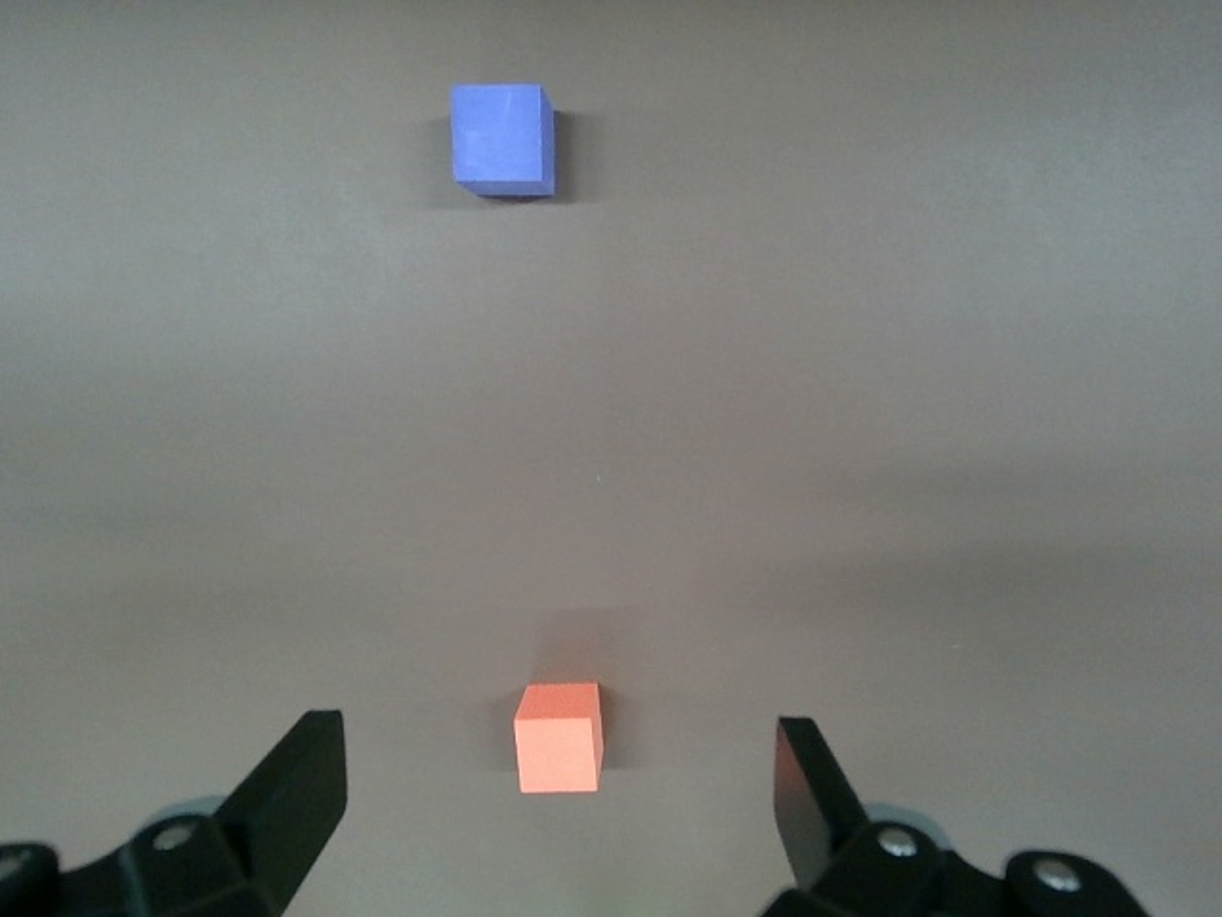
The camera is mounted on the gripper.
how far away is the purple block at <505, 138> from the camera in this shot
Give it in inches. 19.3 in
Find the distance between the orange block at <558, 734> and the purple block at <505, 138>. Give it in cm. 43.5 cm
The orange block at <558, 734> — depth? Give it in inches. 22.5 in
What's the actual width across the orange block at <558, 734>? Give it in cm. 6.8 cm
